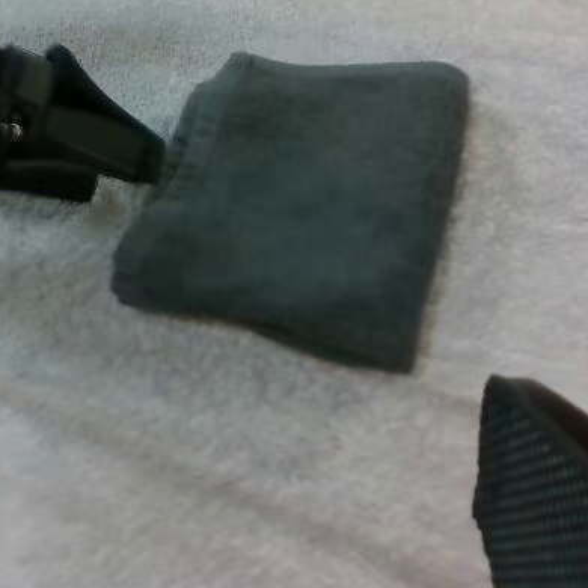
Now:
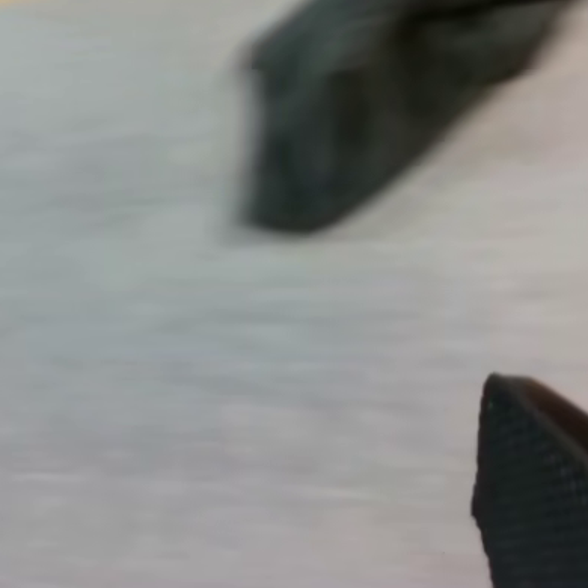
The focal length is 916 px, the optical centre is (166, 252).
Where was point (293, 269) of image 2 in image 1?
[555, 16]
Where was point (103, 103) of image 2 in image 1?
out of view
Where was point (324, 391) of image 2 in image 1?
[572, 135]
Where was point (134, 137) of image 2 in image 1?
out of view
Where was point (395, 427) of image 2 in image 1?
out of view
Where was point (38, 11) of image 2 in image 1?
out of view
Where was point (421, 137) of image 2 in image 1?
out of view
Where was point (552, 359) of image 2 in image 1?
out of view
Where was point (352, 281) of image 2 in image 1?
out of view
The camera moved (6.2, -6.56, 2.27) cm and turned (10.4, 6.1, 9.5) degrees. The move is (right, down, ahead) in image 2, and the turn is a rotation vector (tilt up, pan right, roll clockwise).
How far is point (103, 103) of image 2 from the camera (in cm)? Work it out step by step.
Match in image 1: out of view, so can't triangulate
Depth ≈ 58.0 cm
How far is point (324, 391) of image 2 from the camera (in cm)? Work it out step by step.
Match in image 1: (572, 135)
Lens distortion: small
Without the rotation = (572, 135) rotated by (-10.4, -6.1, -9.5) degrees = (446, 248)
Shift in y = 248 - 391 = -143 px
Pixels from centre = 248 - 252 = -4 px
Depth = (focal length * move down - pixels from centre * move ahead) / shift = (916 * (-6.56) - (-4) * 2.27) / (-143) = (-6008.96 - (-9.08)) / (-143) = -5999.88 / (-143) = 42.0 cm
